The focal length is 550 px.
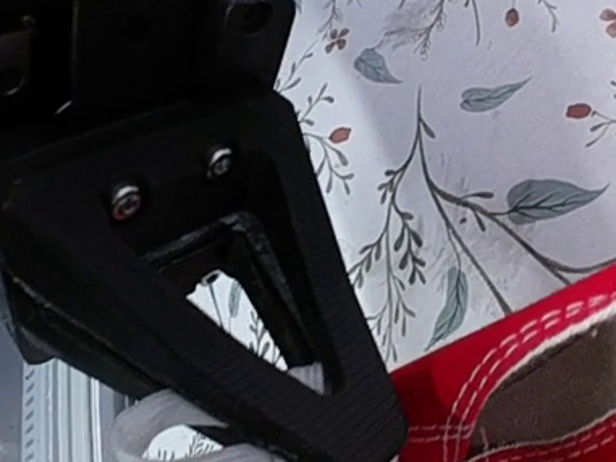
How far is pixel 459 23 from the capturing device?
0.649 ft

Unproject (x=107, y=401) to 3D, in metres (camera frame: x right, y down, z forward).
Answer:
(-0.115, 0.099, 0.293)

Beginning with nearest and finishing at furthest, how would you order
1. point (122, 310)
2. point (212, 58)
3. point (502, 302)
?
point (122, 310) → point (212, 58) → point (502, 302)

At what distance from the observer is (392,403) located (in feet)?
0.305

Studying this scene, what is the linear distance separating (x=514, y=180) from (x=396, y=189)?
0.046 m

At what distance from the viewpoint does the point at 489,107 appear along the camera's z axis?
0.178 m

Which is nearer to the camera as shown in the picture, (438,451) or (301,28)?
(438,451)

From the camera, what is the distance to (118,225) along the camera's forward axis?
0.308 feet

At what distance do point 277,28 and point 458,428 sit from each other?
0.085 metres

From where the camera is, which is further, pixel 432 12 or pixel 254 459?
pixel 432 12

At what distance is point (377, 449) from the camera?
0.087 meters

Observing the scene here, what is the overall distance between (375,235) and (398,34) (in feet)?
0.290

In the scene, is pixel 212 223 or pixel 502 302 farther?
pixel 502 302

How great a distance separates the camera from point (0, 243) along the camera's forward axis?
8.6cm

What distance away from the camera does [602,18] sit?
0.155m

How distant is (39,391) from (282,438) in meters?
0.342

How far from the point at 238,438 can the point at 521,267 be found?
4.00 inches

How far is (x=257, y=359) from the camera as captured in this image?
87 mm

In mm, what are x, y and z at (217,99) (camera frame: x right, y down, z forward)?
(-19, -27, 112)

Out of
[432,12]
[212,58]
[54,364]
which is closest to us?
[212,58]

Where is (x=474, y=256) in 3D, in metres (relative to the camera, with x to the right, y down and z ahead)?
(0.052, 0.008, 0.165)

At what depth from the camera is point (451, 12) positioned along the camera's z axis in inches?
7.98

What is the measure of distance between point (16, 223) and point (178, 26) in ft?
0.154
